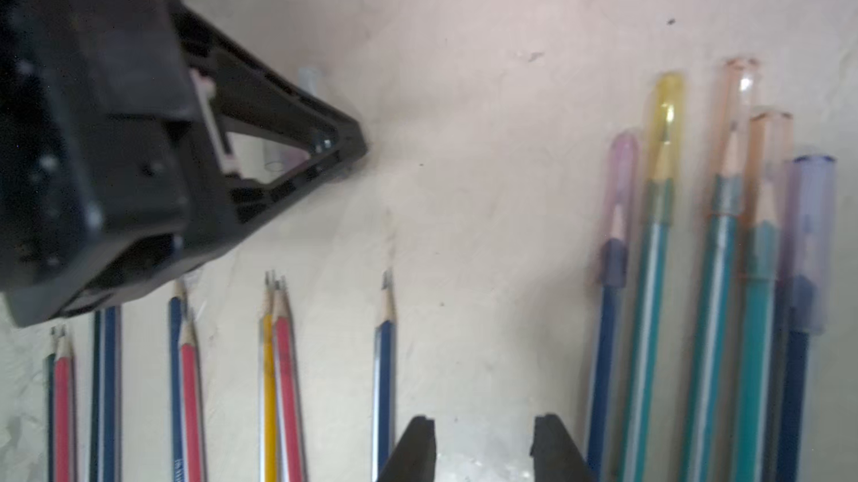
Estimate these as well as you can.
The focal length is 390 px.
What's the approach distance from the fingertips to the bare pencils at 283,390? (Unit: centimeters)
5.3 centimeters
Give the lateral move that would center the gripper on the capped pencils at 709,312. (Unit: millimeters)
67 millimeters to the right
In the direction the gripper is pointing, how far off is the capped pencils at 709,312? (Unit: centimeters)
3.1 centimeters
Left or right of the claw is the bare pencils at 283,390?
Left
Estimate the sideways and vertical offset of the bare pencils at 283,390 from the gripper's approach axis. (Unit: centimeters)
8.5 centimeters to the left / 4.2 centimeters down
